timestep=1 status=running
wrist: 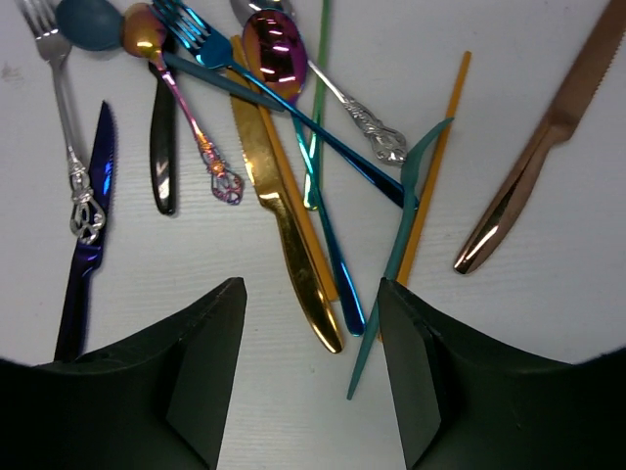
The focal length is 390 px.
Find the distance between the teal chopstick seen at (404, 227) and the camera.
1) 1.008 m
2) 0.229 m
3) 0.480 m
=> 2
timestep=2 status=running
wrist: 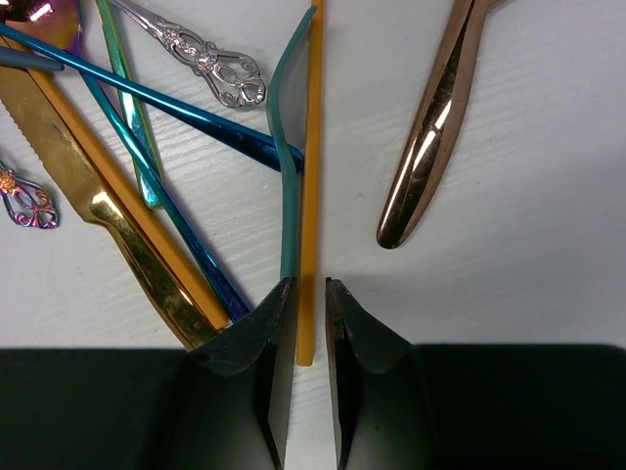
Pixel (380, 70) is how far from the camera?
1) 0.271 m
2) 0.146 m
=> 2
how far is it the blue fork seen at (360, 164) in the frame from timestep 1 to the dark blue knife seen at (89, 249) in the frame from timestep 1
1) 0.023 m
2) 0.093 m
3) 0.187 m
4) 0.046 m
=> 3
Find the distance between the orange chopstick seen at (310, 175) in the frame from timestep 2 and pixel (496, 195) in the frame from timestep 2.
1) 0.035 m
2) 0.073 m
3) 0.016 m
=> 2
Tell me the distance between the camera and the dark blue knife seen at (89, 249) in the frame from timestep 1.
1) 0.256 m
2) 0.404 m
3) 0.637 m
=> 1
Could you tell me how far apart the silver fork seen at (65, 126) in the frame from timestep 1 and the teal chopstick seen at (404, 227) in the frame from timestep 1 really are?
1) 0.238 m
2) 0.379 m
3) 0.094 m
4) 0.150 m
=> 1
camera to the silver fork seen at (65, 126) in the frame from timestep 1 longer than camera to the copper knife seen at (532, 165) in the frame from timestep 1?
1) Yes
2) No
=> 1
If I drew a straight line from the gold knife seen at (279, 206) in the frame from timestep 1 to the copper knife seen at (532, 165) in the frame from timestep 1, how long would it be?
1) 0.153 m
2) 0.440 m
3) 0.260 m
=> 1
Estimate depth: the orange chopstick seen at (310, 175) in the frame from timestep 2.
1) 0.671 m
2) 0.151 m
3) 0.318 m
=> 2
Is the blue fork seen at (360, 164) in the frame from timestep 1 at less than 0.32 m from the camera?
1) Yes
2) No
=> 1
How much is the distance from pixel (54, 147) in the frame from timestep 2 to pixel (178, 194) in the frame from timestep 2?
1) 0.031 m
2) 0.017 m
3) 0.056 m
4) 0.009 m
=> 3
